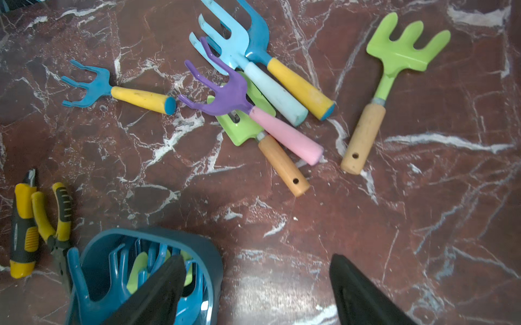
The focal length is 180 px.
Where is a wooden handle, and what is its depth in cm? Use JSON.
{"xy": [368, 126], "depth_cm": 21.4}
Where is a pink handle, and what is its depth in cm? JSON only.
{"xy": [295, 141], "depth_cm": 22.4}
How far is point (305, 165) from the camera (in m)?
0.243
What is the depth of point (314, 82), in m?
0.252
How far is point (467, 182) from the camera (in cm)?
21.1
